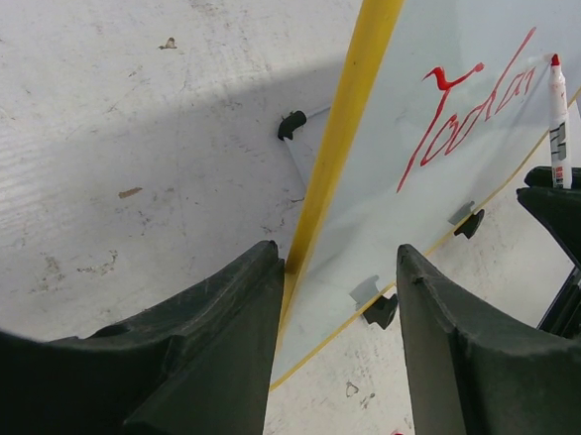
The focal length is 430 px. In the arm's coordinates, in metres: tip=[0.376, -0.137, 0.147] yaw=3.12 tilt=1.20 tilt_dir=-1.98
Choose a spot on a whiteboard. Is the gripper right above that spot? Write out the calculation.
Whiteboard: at (402, 176)
Where the gripper would land: (327, 251)
Offset right in the picture: about 0.021 m
Offset up in the picture: about 0.028 m
Picture right, in the arm's axes = (cos(yaw), sin(yaw)) = (cos(3.12), sin(3.12)) = (-1.000, 0.022)
Picture up, in the arm's axes = (-sin(yaw), cos(yaw)) = (-0.022, -1.000)
Move = offset right * picture right + offset up * picture up = 0.021 * (-1.000, 0.022) + 0.028 * (-0.022, -1.000) = (-0.022, -0.028) m
New position = tip + move = (0.376, -0.137) + (-0.022, -0.028) = (0.354, -0.165) m
Distance to move = sqrt((-0.022)^2 + (-0.028)^2) = 0.036 m
Lined up (within 0.02 m)? 0.036 >= 0.02, so no
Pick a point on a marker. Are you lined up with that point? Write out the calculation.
Marker: at (559, 153)
Where the gripper would land: (327, 251)
Offset right in the picture: about 0.144 m
Offset up in the picture: about 0.059 m
Picture right, in the arm's axes = (cos(yaw), sin(yaw)) = (cos(3.12), sin(3.12)) = (-1.000, 0.022)
Picture up, in the arm's axes = (-sin(yaw), cos(yaw)) = (-0.022, -1.000)
Move = offset right * picture right + offset up * picture up = 0.144 * (-1.000, 0.022) + 0.059 * (-0.022, -1.000) = (-0.145, -0.056) m
New position = tip + move = (0.376, -0.137) + (-0.145, -0.056) = (0.231, -0.193) m
Distance to move = sqrt((-0.145)^2 + (-0.056)^2) = 0.155 m
Lined up (within 0.02 m)? 0.155 >= 0.02, so no
